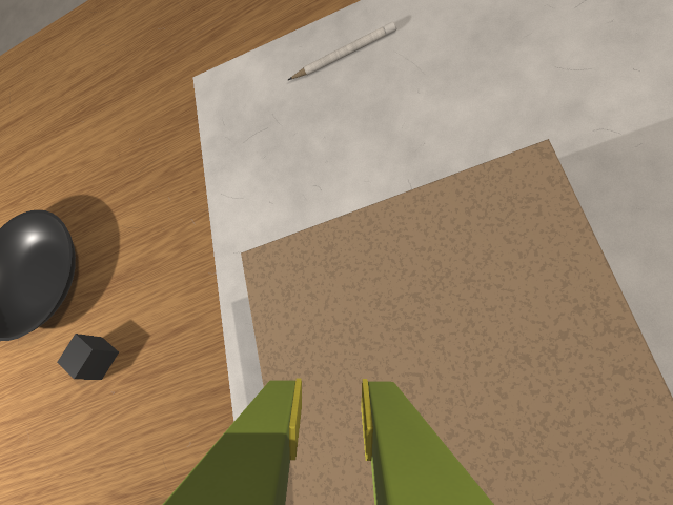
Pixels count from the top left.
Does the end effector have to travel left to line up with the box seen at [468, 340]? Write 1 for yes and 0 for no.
0
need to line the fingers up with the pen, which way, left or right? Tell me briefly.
Looks like right.
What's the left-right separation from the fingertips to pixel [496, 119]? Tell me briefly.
Best guess: 12.4 cm to the right.
